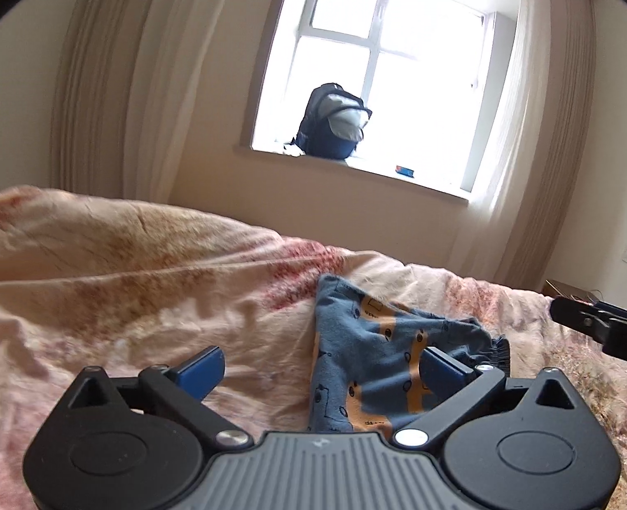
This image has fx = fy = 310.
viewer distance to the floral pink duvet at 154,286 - 30.7 cm
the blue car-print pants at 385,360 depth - 26.9 cm
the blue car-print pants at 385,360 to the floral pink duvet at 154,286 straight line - 25.3 cm
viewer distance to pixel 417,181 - 162.2 cm
